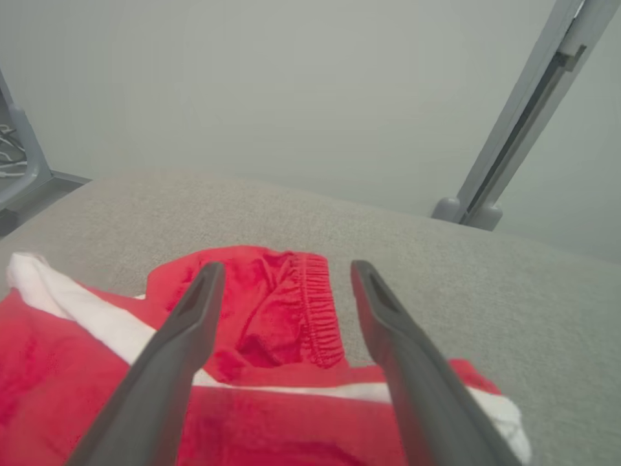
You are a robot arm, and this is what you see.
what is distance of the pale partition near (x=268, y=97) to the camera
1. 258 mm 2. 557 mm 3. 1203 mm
2.

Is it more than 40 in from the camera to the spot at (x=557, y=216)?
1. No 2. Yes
1.

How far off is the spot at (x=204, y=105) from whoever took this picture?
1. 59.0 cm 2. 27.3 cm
1.

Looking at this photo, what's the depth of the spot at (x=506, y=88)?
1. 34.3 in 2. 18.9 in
2.

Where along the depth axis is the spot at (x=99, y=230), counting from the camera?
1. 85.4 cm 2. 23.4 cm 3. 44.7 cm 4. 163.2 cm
2.

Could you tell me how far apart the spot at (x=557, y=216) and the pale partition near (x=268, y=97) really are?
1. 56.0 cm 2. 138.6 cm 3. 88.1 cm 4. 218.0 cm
1.

